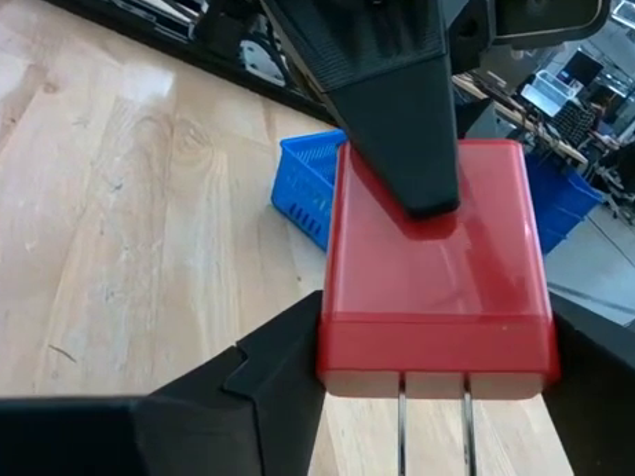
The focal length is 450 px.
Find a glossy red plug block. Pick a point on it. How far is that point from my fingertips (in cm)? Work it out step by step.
Where the fingertips would meet: pixel (427, 306), depth ≈ 10.9 cm
Glossy red plug block: pixel (438, 317), depth ≈ 8.3 cm
Forward = object depth - fingertip depth = 8.3 - 10.9 = -2.6 cm
Right of the fingertips ≈ 0.0 cm
Down from the fingertips ≈ -0.2 cm
Distance = sqrt(forward^2 + right^2 + down^2) = sqrt((-2.6)^2 + 0.0^2 + (-0.2)^2) = 2.6 cm
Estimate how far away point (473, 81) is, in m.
2.569
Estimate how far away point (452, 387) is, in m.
0.085
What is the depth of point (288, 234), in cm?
35.9
